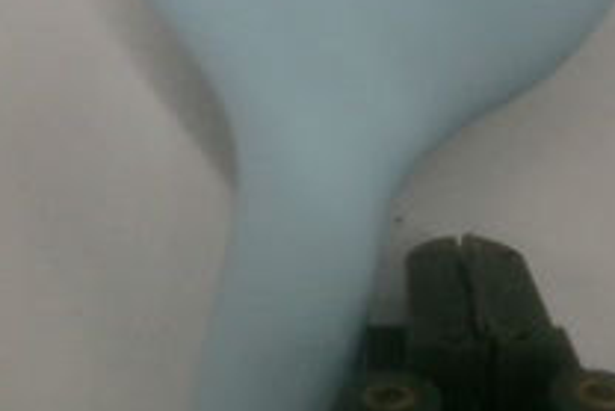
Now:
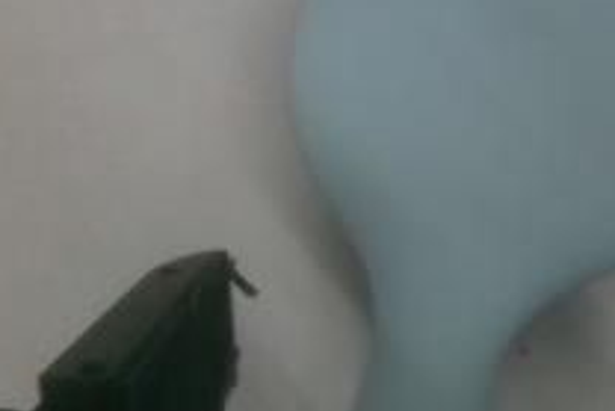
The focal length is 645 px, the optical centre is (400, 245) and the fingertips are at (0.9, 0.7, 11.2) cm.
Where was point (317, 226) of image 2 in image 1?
[160, 59]
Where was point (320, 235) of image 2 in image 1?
[163, 67]
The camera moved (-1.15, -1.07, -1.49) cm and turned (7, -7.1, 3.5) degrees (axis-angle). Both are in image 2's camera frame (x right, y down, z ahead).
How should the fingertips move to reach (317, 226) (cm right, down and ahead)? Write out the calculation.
Same point in image 1: (160, 59)
Lens distortion: small
With the camera's turn undone = (160, 59) rotated by (-7, 7.1, -3.5) degrees = (244, 159)
Shift in x = 244 - 317 = -73 px
Pixels from centre = 244 - 400 = -156 px
Depth = (focal length * move right - pixels from centre * move ahead) / shift = (645 * (-1.15) - (-156) * (-1.49)) / (-73) = (-741.75 - 232.44) / (-73) = -974.19 / (-73) = 13.3 cm
Right of the camera = (x - centre x) * depth / focal length = (317 - 400) * 13.3 / 645 = -1.7 cm
Down from the camera = (y - centre y) * depth / focal length = (226 - 245) * 13.3 / 645 = -0.4 cm
Offset = (right, down, depth) - fingertips = (-1.7, -0.4, 13.3) - (0.9, 0.7, 11.2) = (-2.6, -1.1, 2.1) cm
Between the fingers? no
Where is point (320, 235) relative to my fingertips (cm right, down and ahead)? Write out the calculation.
Same point in image 1: (163, 67)
Lens distortion: small
With the camera's turn undone = (163, 67) rotated by (-7, 7.1, -3.5) degrees = (247, 166)
Shift in x = 247 - 320 = -73 px
Pixels from centre = 247 - 400 = -153 px
Depth = (focal length * move right - pixels from centre * move ahead) / shift = (645 * (-1.15) - (-153) * (-1.49)) / (-73) = (-741.75 - 227.97) / (-73) = -969.72 / (-73) = 13.3 cm
Right of the camera = (x - centre x) * depth / focal length = (320 - 400) * 13.3 / 645 = -1.6 cm
Down from the camera = (y - centre y) * depth / focal length = (235 - 245) * 13.3 / 645 = -0.2 cm
Offset = (right, down, depth) - fingertips = (-1.6, -0.2, 13.3) - (0.9, 0.7, 11.2) = (-2.5, -0.9, 2.1) cm
Between the fingers? no
